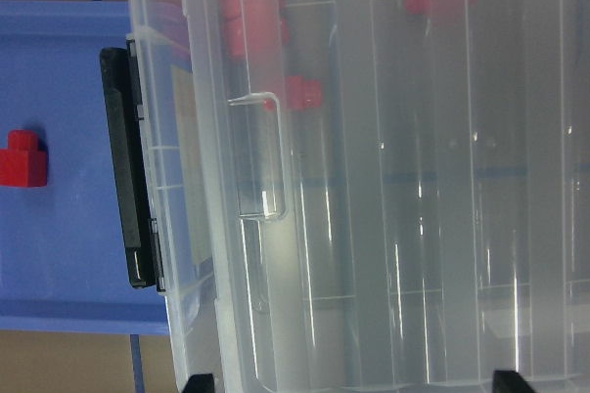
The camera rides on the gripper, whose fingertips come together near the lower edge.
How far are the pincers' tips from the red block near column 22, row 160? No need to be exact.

43 centimeters.

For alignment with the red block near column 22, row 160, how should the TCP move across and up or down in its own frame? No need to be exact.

31 centimeters to the left and 8 centimeters up.

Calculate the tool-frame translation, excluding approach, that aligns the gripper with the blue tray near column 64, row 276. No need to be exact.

29 centimeters to the left and 4 centimeters down.

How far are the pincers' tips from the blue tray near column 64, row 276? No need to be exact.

44 centimeters.

